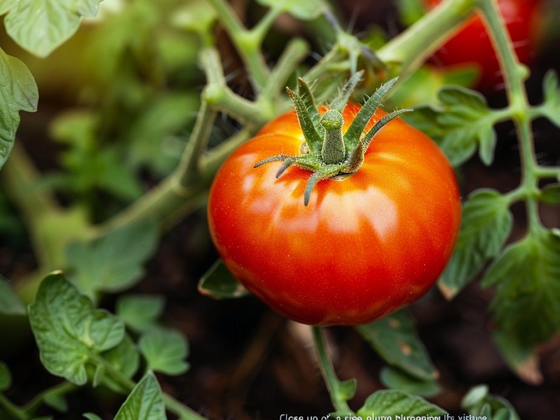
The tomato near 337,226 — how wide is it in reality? 2.6 inches
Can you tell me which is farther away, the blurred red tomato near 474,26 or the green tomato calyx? the blurred red tomato
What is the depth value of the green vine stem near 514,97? 12.6 inches
